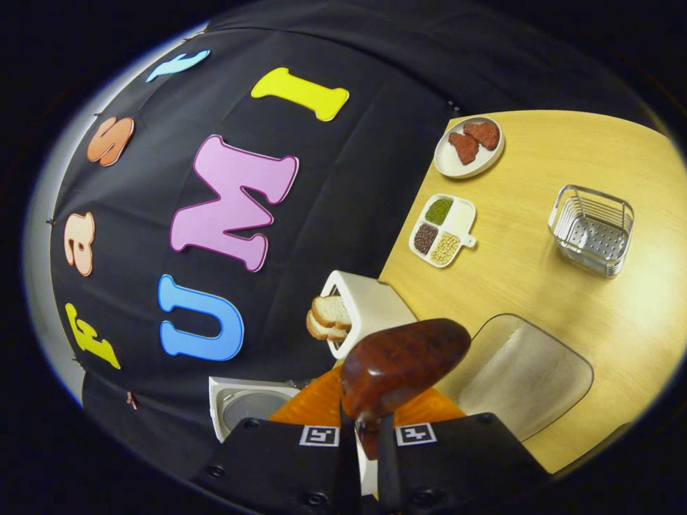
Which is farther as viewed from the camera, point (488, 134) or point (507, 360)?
point (488, 134)

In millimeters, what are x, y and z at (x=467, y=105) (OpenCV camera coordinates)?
(467, -695, 608)

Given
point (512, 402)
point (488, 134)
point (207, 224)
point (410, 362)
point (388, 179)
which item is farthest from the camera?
point (388, 179)

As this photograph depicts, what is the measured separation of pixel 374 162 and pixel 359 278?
42.0 cm

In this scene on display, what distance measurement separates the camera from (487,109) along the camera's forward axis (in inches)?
22.36

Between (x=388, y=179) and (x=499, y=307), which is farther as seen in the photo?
(x=388, y=179)

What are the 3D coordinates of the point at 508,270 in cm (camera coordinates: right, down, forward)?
(27.5, 2.2, 31.1)

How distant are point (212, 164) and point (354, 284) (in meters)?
0.55

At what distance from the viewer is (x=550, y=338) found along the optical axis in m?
0.20

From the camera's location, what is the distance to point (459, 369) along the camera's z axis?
33.1cm

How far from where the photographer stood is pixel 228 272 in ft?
2.05

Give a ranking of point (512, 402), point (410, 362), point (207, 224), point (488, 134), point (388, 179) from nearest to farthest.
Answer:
point (410, 362), point (512, 402), point (488, 134), point (207, 224), point (388, 179)

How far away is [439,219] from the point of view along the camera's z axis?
1.598 feet

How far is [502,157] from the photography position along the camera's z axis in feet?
1.16

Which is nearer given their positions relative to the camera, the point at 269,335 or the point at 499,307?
the point at 499,307

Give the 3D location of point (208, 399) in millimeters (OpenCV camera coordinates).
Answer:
(-619, 693, 681)

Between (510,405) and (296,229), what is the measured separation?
691mm

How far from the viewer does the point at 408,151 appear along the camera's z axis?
2.224ft

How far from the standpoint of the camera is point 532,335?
0.770 ft

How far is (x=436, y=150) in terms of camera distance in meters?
0.52

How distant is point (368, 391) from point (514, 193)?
1.453 ft

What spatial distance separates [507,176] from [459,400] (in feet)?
1.64

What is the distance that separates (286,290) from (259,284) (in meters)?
0.09
